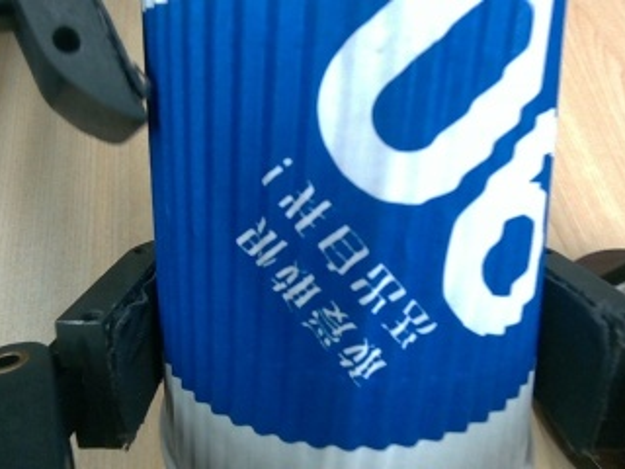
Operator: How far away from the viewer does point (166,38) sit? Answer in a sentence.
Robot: Point (166,38) appears at a camera distance of 2.1 inches.
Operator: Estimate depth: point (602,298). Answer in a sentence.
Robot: The range from the camera to point (602,298) is 2.8 inches.
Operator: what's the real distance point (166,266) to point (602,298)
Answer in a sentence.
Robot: The distance of point (166,266) from point (602,298) is about 2.8 inches.
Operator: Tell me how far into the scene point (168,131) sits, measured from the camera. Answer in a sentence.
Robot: In this image, the depth of point (168,131) is roughly 2.3 inches.
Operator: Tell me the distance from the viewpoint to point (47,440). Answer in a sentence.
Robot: Point (47,440) appears at a camera distance of 1.9 inches.
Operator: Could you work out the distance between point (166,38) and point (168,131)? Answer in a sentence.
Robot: Measured in 3D, the distance from point (166,38) to point (168,131) is 0.5 inches.
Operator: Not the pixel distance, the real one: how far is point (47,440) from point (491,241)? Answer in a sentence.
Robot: Going straight from point (47,440) to point (491,241) covers 2.3 inches.
